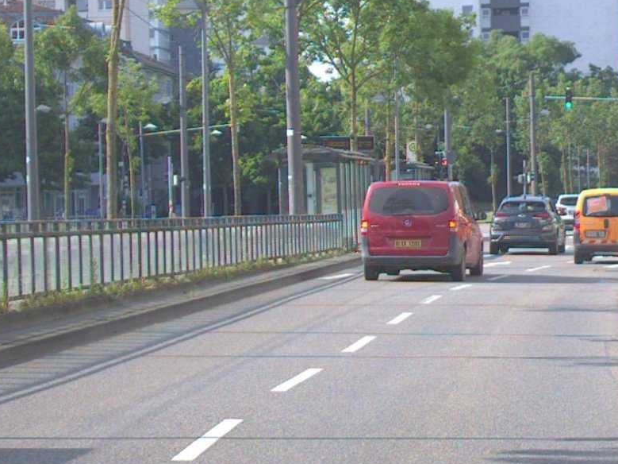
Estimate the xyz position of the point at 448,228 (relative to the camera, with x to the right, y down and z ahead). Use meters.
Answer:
(2.54, -0.07, 49.46)

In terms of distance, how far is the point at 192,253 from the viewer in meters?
40.3

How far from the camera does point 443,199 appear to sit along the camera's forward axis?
162 ft

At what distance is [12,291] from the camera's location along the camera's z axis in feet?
92.7

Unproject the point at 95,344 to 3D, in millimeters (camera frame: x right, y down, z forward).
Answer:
(-2082, 1085, 26640)

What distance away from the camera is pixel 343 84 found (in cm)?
7696

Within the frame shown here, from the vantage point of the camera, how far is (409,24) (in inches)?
2965

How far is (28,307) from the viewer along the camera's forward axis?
28.7 meters

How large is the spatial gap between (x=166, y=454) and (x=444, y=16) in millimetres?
60715

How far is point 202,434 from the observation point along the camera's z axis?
17151 mm

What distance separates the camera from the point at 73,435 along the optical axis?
1714cm

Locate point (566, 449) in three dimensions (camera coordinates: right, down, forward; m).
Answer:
(1.52, 1.28, 16.09)

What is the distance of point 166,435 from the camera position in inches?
676

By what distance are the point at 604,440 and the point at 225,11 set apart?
29.3 metres
